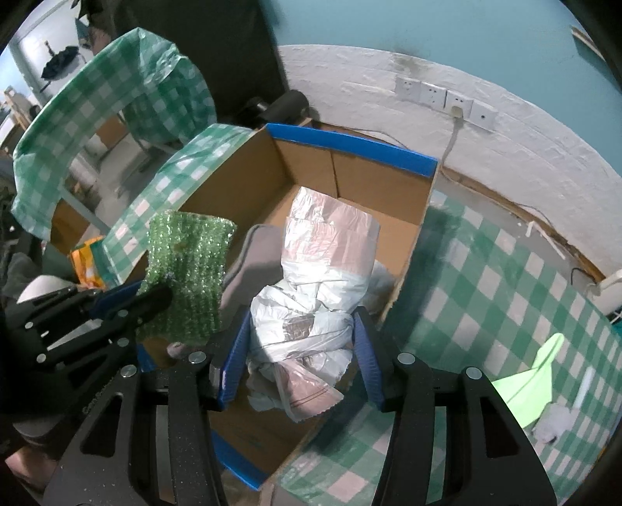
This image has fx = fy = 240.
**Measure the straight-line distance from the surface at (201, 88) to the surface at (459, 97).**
approximately 71.1 centimeters

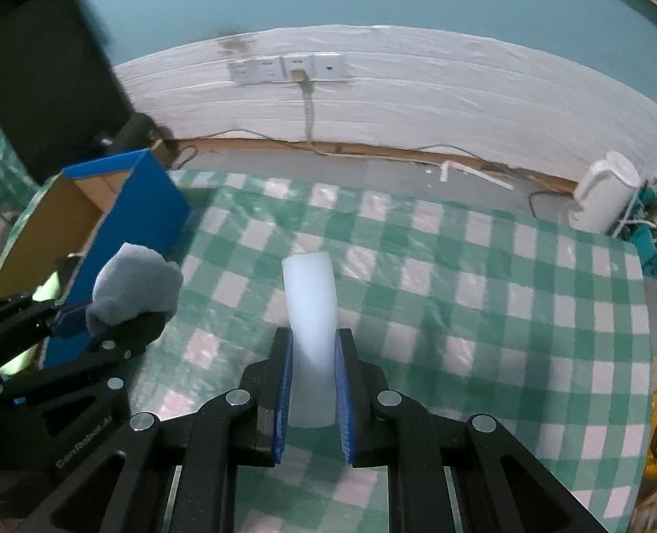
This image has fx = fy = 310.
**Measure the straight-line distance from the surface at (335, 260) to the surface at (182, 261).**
approximately 17.0 centimeters

